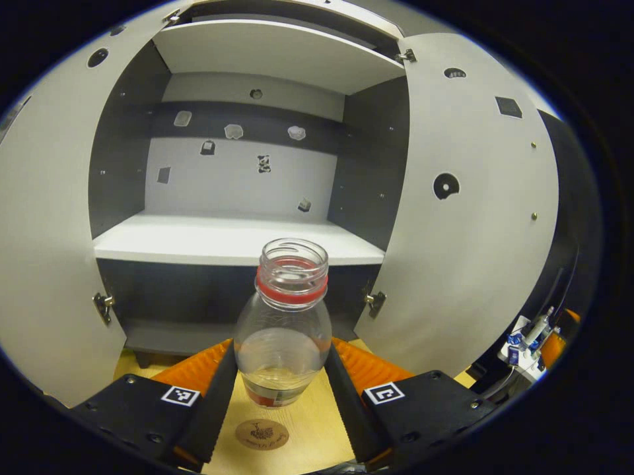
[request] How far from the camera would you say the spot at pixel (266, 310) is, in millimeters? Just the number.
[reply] 98
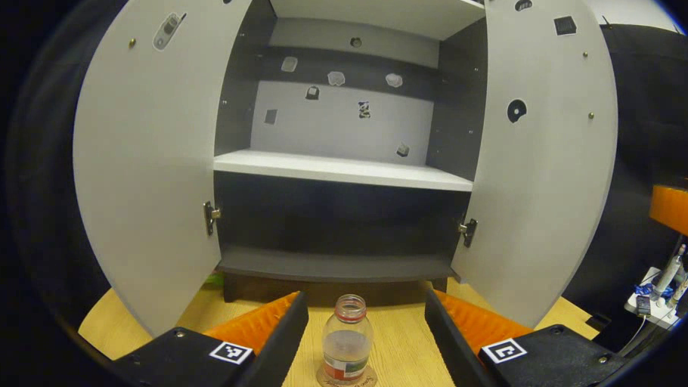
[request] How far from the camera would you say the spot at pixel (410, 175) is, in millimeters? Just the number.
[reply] 417
